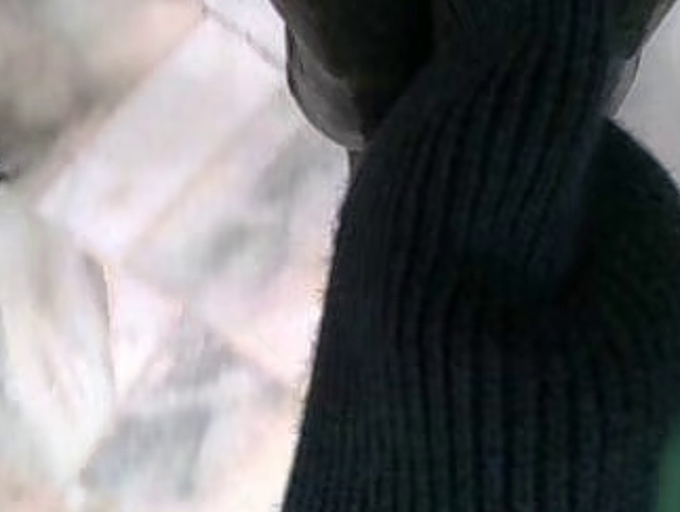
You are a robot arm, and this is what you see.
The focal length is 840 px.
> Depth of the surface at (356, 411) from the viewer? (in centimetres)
6.4 centimetres
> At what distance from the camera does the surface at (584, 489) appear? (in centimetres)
6.2 centimetres
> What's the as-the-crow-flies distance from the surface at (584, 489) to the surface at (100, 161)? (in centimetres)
88.1 centimetres
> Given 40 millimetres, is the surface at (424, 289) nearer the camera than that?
No
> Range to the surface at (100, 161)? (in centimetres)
89.3 centimetres
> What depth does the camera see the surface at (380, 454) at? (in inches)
2.5 inches
